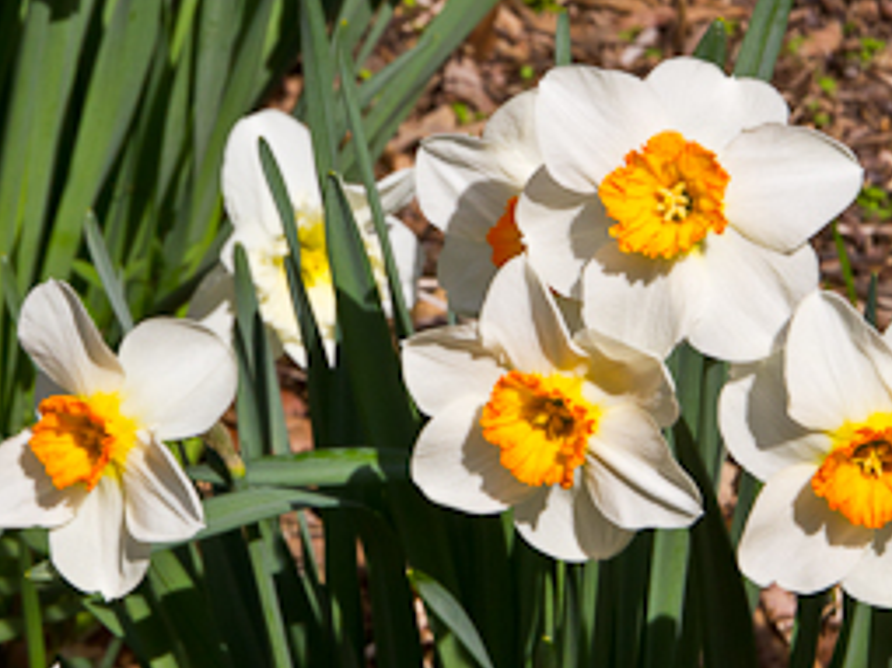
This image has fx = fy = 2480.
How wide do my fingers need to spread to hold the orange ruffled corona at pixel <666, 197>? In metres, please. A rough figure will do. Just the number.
0.03
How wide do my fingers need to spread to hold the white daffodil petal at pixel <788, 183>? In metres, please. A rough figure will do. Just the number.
0.03
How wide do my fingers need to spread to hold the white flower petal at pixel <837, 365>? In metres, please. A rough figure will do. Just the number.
0.03
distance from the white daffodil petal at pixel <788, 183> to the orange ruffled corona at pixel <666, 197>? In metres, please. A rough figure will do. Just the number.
0.03
